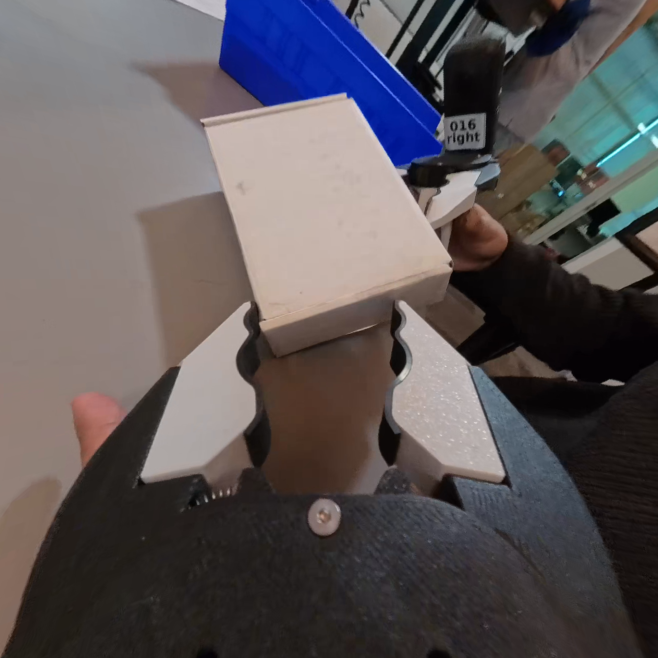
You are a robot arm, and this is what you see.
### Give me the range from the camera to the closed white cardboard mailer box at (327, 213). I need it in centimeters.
From the viewpoint of this photo, the closed white cardboard mailer box at (327, 213) is 15.4 centimeters away.

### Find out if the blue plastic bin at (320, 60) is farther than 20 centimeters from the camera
yes

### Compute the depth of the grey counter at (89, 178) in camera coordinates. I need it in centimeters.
The grey counter at (89, 178) is at a depth of 16.7 centimeters.

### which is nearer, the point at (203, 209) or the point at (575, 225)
Between the point at (203, 209) and the point at (575, 225), the one closer to the camera is the point at (203, 209).

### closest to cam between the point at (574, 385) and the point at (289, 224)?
Of the two, the point at (574, 385) and the point at (289, 224), the one nearest the camera is the point at (289, 224).

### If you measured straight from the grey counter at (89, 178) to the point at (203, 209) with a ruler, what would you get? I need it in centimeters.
The Euclidean distance from the grey counter at (89, 178) to the point at (203, 209) measures 6.5 centimeters.

